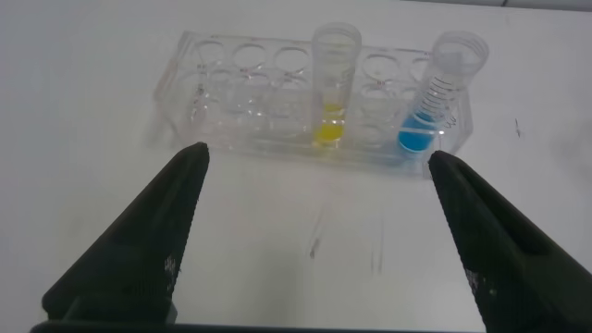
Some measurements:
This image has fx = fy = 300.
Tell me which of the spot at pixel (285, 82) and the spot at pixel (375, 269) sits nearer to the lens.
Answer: The spot at pixel (375, 269).
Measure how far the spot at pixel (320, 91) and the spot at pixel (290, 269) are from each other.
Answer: 14.0 cm.
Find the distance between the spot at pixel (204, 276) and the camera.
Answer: 23.9 cm.
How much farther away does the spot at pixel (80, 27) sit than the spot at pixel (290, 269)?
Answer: 15.1 cm.
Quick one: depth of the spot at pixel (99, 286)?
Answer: 6.7 cm.
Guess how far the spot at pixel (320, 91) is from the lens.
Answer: 22.1 cm.
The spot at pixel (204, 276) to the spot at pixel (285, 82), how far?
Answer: 19.8 cm.
